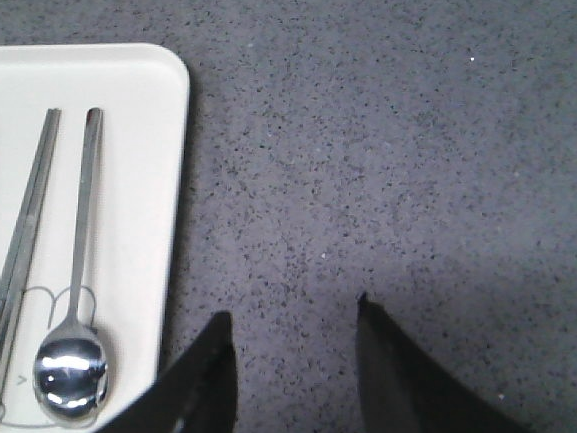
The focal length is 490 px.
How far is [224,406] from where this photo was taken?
3.67 inches

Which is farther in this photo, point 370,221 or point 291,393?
point 370,221

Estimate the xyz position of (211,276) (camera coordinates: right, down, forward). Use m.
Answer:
(-0.042, 0.033, 0.268)

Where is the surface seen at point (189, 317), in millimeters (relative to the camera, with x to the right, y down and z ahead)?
(-52, 53, 259)

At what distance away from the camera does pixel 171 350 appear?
25.4cm

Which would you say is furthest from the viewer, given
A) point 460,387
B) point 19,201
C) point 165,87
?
point 165,87

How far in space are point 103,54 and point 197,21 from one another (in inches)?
2.66

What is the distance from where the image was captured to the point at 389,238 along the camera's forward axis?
10.72 inches

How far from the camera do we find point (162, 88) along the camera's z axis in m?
0.316

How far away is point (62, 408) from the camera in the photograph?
24.0 centimetres

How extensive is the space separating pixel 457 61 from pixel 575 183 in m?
0.104

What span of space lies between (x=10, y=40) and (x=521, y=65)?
1.118 ft

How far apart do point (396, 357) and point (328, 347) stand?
0.168 metres

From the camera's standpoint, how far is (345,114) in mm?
307

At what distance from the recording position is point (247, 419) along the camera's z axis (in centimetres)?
23.9

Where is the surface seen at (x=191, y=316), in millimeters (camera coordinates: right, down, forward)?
(-51, 52, 259)

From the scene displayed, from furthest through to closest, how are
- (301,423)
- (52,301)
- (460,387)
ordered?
1. (52,301)
2. (301,423)
3. (460,387)

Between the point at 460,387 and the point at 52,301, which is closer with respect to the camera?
the point at 460,387

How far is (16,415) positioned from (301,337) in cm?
14.5

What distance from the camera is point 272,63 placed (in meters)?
0.324

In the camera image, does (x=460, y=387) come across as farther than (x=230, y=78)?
No

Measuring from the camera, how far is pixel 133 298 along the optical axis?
0.264m
